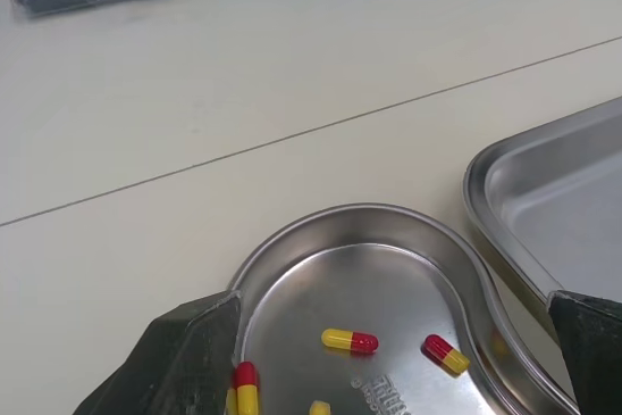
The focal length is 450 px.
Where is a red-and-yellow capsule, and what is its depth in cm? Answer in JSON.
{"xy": [437, 347], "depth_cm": 17.8}
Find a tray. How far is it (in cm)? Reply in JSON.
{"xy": [384, 271], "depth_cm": 20.2}
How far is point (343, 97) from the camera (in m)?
0.294
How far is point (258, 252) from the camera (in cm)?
18.5
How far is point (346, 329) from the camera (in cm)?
18.6
